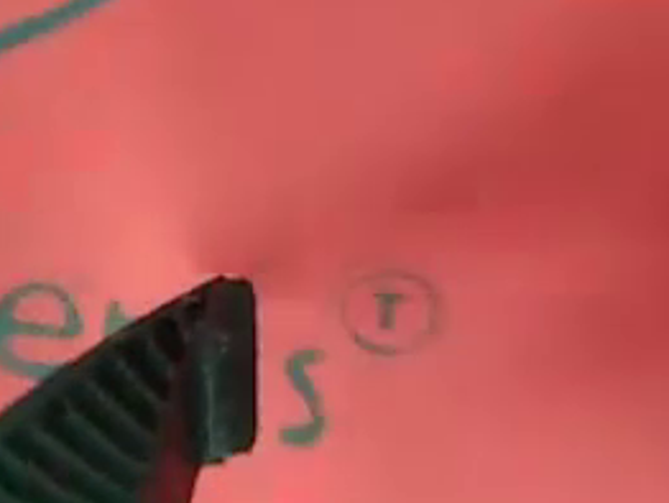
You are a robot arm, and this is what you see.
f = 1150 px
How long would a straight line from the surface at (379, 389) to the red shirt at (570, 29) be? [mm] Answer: 48 millimetres
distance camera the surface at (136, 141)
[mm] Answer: 139 millimetres
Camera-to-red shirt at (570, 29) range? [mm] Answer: 121 millimetres
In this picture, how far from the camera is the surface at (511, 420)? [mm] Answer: 136 millimetres
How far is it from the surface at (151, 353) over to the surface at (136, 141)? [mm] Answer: 32 millimetres
